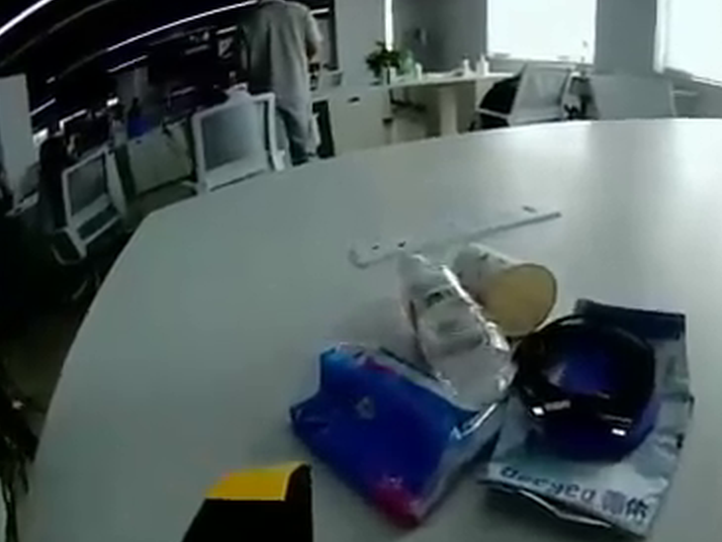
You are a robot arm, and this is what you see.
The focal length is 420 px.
the surface at (509, 80) camera depth: 241 centimeters
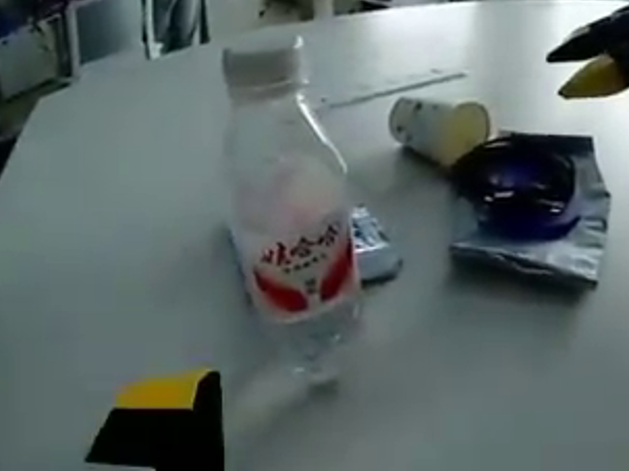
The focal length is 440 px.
the surface at (96, 231) camera depth: 39 centimeters
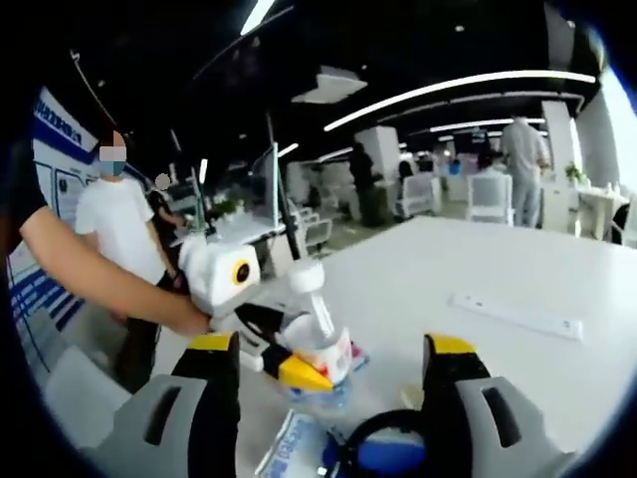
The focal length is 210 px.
the surface at (252, 394) camera depth: 23 centimeters
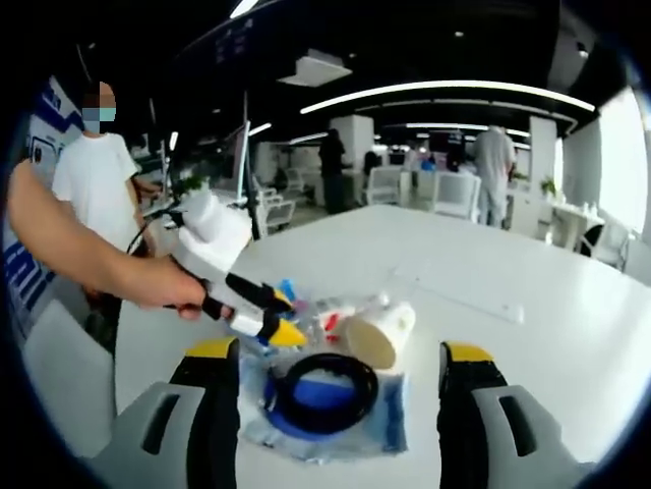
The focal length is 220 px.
the surface at (375, 415) camera depth: 17 centimeters
